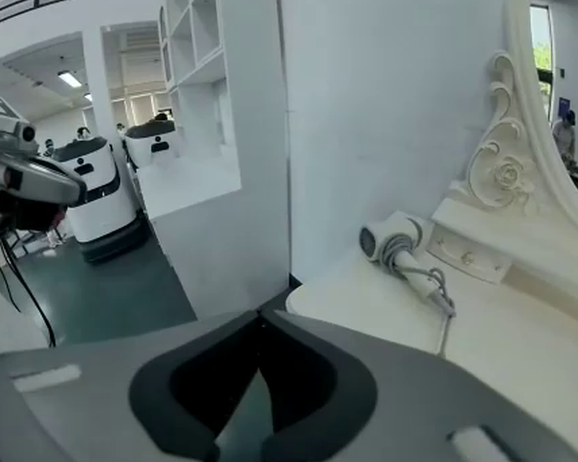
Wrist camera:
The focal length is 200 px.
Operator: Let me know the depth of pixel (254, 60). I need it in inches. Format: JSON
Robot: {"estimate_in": 23.1}
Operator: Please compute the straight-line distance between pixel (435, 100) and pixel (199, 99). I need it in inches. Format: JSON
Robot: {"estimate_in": 50.0}
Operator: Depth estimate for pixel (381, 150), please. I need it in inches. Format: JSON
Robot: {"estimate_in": 22.7}
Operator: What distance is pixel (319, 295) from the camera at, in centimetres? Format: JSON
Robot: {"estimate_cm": 35.0}
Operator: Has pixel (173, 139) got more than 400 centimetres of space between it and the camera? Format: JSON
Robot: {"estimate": false}
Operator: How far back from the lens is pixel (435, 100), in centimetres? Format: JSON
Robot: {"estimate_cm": 40.3}
